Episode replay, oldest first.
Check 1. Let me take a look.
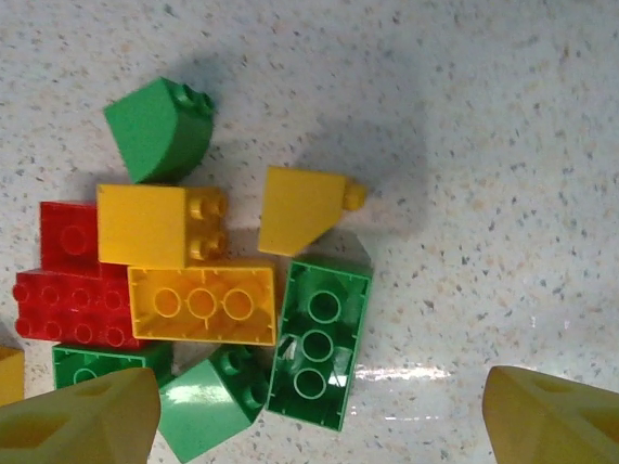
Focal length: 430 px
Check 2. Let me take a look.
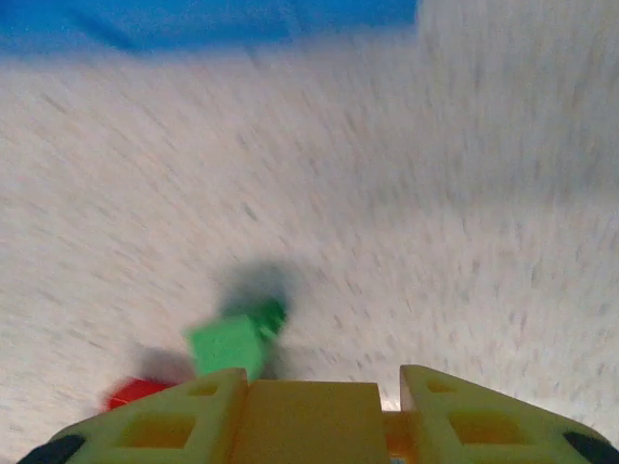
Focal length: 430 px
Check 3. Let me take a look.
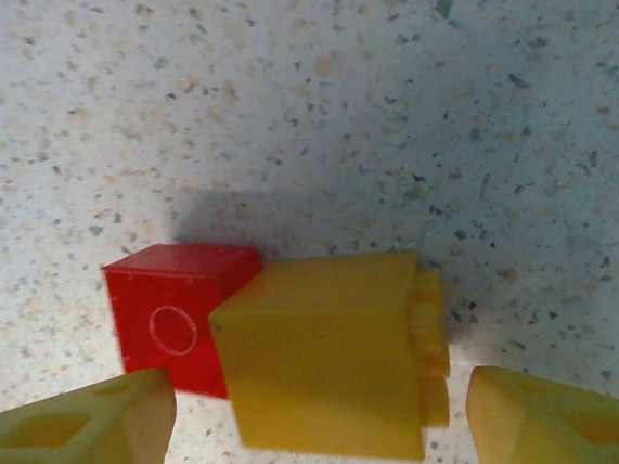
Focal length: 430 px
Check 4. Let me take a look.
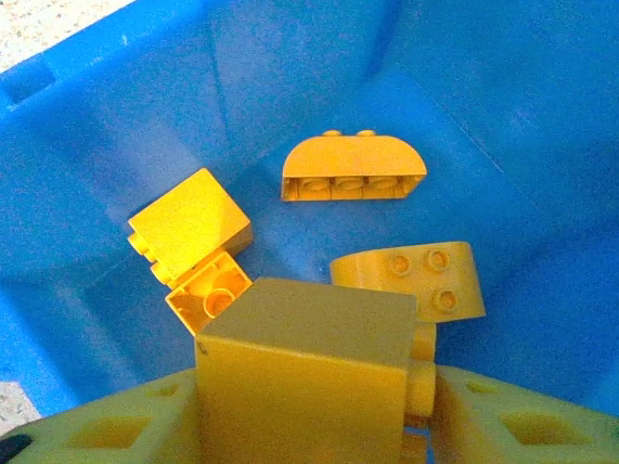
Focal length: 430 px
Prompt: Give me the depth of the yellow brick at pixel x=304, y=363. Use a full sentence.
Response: The z-distance from the camera to the yellow brick at pixel x=304, y=363 is 0.074 meters.

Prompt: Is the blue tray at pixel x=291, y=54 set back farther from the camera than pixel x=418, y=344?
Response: yes

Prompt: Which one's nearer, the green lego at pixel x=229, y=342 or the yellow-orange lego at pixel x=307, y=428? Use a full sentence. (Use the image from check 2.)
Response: Between the green lego at pixel x=229, y=342 and the yellow-orange lego at pixel x=307, y=428, the one that comes first in depth is the yellow-orange lego.

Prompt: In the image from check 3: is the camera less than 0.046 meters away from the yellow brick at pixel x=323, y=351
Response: no

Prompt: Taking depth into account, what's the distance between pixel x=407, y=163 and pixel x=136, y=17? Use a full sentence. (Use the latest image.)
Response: distance from pixel x=407, y=163 to pixel x=136, y=17 is roughly 0.121 meters

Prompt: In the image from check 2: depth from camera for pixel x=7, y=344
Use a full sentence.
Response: Pixel x=7, y=344 is at a depth of 0.219 meters.

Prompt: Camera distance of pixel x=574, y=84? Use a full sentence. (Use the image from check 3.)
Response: The estimated depth of pixel x=574, y=84 from the camera is 0.080 meters.

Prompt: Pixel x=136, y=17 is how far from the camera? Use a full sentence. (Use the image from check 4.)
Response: Pixel x=136, y=17 appears at a camera distance of 0.107 meters.

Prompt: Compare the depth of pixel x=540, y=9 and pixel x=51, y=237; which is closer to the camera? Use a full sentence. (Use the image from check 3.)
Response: In the depth comparison of pixel x=540, y=9 and pixel x=51, y=237, the closer one is pixel x=540, y=9.

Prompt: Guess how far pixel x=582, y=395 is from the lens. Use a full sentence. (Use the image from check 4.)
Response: In camera coordinates, pixel x=582, y=395 has a depth of 0.093 meters.

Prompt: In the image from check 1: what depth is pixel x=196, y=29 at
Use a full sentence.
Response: Judging by eye, pixel x=196, y=29 is 0.184 meters from the camera.

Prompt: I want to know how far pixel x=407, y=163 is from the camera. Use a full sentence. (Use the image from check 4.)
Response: The image puts pixel x=407, y=163 at a depth of 0.188 meters.

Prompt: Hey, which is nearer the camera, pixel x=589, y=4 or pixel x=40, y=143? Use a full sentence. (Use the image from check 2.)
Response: For pixel x=589, y=4 versus pixel x=40, y=143, closer to the camera is pixel x=589, y=4.

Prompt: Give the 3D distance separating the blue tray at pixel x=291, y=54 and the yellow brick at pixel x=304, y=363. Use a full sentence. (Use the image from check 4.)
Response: distance from the blue tray at pixel x=291, y=54 to the yellow brick at pixel x=304, y=363 is roughly 0.125 meters

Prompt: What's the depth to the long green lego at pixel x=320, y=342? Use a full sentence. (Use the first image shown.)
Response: The long green lego at pixel x=320, y=342 appears at a camera distance of 0.172 meters.

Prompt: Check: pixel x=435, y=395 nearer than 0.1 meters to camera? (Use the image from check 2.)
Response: yes

